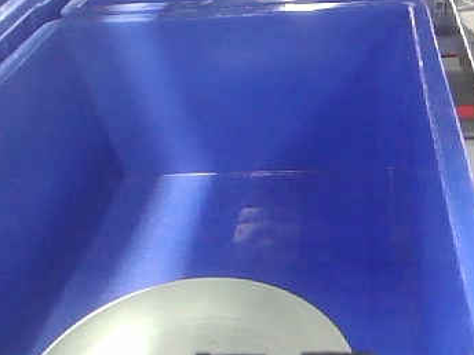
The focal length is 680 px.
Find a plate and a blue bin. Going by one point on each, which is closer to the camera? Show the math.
Plate: at (127, 354), depth ≈ 45.5 cm
Blue bin: at (106, 171), depth ≈ 69.9 cm
Comparison: 45.5 < 69.9
Closer to the camera: plate
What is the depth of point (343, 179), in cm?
68.5
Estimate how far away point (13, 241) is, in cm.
52.8
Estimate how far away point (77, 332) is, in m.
0.461
